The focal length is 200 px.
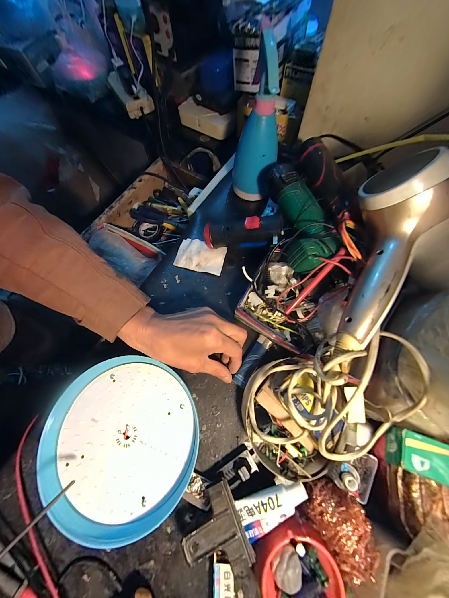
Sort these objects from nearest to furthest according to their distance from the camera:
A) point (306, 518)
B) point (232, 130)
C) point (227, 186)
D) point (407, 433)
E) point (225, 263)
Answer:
1. point (407, 433)
2. point (306, 518)
3. point (225, 263)
4. point (227, 186)
5. point (232, 130)

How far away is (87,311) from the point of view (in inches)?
9.03

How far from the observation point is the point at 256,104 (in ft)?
0.990

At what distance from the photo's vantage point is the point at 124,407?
26.0 centimetres

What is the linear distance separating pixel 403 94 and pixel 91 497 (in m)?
0.665

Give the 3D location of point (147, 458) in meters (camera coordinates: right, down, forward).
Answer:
(-0.091, 0.190, 0.241)

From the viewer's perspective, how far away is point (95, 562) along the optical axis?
23.5cm

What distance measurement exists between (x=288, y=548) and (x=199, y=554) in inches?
3.70

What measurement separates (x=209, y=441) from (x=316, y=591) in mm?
164

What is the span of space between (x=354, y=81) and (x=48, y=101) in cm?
90.7

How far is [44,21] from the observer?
0.576 metres

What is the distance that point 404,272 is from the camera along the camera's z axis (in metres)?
0.213

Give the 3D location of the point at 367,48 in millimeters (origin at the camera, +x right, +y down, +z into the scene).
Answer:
(183, -322, 260)

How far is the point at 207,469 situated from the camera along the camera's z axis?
0.265m

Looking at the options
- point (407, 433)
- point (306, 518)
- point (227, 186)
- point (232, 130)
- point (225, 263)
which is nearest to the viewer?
point (407, 433)

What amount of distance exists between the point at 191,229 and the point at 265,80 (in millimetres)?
235

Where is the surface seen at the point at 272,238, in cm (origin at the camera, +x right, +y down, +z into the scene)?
(7.5, -9.4, 31.7)

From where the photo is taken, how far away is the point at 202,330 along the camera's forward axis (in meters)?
0.241

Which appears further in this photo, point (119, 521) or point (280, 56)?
point (280, 56)

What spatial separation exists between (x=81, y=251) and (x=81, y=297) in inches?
2.32

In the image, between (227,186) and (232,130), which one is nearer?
(227,186)

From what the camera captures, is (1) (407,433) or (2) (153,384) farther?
(2) (153,384)

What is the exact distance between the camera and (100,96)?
1.874 ft
